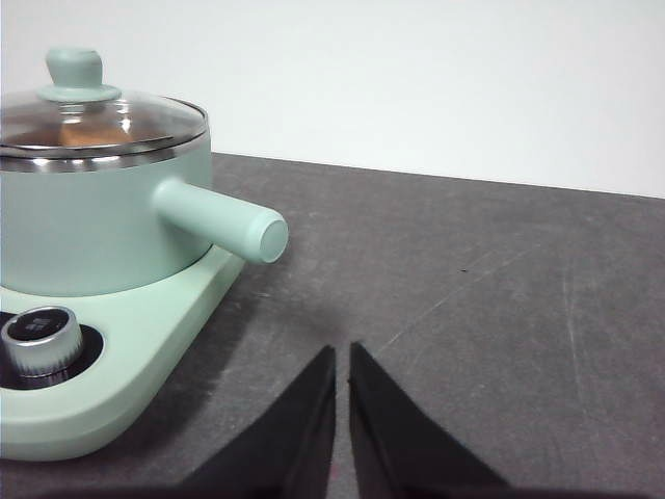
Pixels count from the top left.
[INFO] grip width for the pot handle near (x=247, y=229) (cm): 2.8
